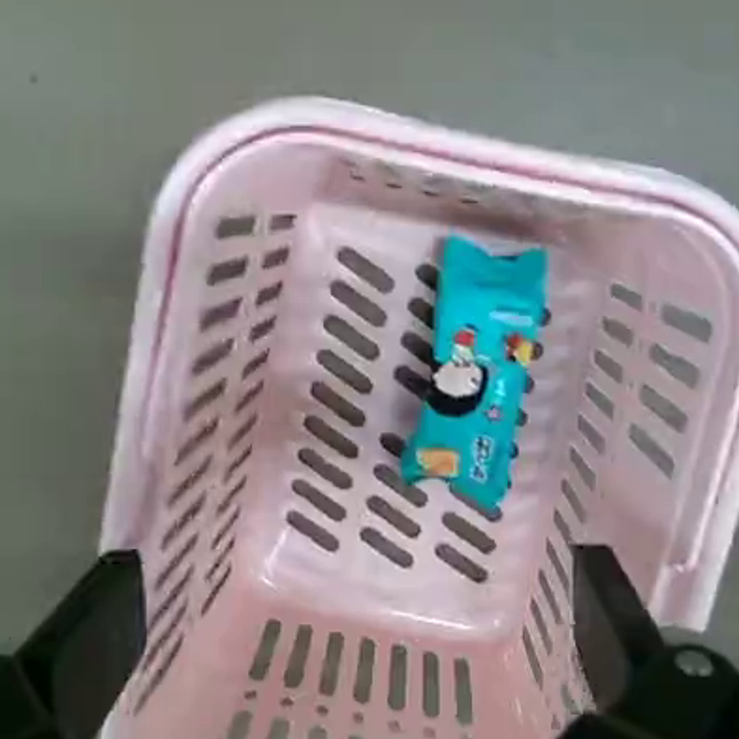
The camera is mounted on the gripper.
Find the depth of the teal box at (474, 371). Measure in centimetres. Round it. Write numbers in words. Thirty-four centimetres.
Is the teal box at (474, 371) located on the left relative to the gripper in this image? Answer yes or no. No.
